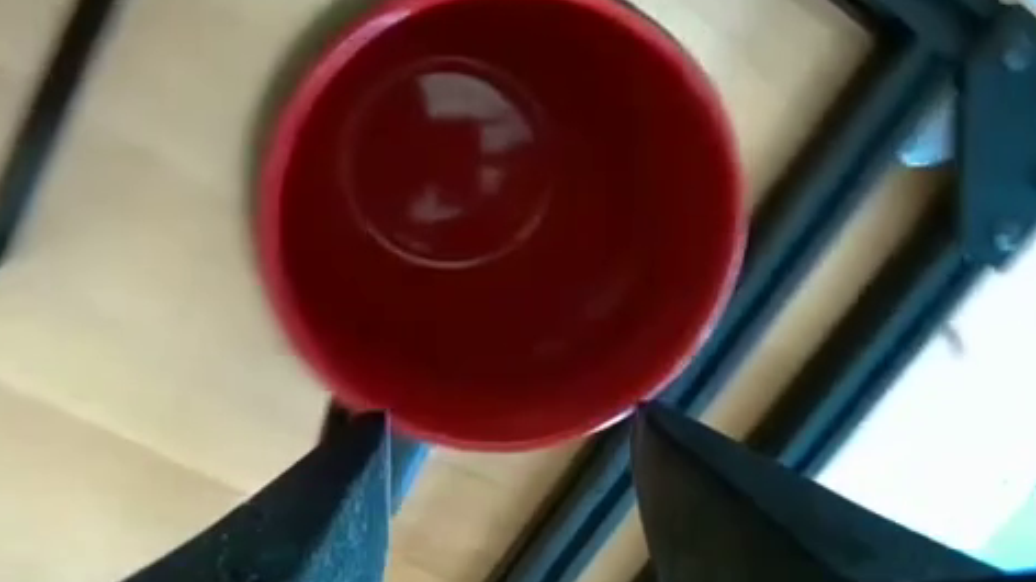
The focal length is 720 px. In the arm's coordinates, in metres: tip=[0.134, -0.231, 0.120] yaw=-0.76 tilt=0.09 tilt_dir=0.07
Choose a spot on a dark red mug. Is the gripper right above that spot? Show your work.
Dark red mug: pixel (499, 207)
Going straight down, the gripper lands at: (449, 283)
Offset right in the image ≈ 0.016 m
Offset up in the image ≈ 0.021 m
Image right, in the arm's axes = (cos(yaw), sin(yaw)) = (cos(-0.76), sin(-0.76)) = (0.725, -0.689)
Image up, in the arm's axes = (-sin(yaw), cos(yaw)) = (0.689, 0.725)
Move = offset right · image right + offset up · image up = 0.016 · (0.725, -0.689) + 0.021 · (0.689, 0.725) = (0.026, 0.004) m
Goal = tip + move = (0.134, -0.231) + (0.026, 0.004) = (0.160, -0.227) m
Length of the move = √(0.026² + 0.004²) = 0.026 m
Lined up (within 0.02 m)? 0.026 ≥ 0.02, so no
